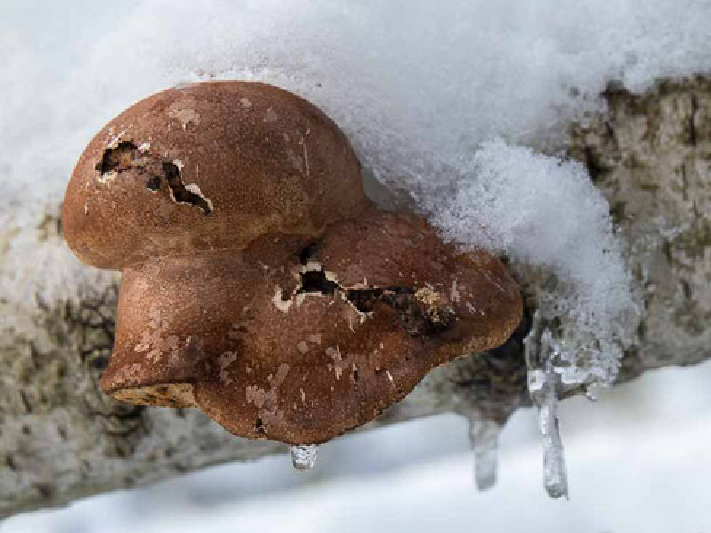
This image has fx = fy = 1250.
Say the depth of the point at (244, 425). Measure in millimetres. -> 273 mm
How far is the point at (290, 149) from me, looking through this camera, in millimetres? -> 272 mm
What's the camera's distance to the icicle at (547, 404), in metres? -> 0.32 m
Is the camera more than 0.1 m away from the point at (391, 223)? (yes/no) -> yes
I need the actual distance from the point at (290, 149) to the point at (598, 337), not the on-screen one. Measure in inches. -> 4 in
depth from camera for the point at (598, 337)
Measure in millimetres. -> 322 mm
